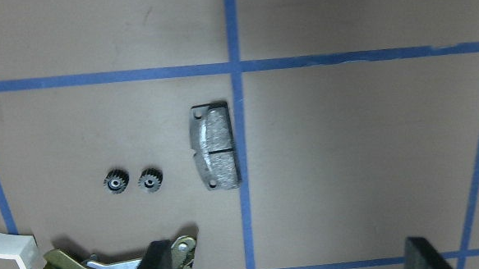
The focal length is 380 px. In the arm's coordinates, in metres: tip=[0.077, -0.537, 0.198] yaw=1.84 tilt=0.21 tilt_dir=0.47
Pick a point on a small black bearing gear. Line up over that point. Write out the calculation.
Small black bearing gear: at (116, 182)
Where the gripper would land: (260, 103)
Error right in the picture ≈ -0.144 m
Error up in the picture ≈ -0.075 m
Picture right, in the arm's axes = (cos(yaw), sin(yaw)) = (cos(1.84), sin(1.84)) = (-0.266, 0.964)
Picture up, in the arm's axes = (-sin(yaw), cos(yaw)) = (-0.964, -0.266)
Move = error right × picture right + error up × picture up = -0.144 × (-0.266, 0.964) + (-0.075) × (-0.964, -0.266) = (0.111, -0.119) m
Goal = tip + move = (0.077, -0.537) + (0.111, -0.119) = (0.188, -0.656) m
Length of the move = √(0.111² + (-0.119)²) = 0.163 m
Lined up already (within 0.02 m)? 0.163 ≥ 0.02, so no
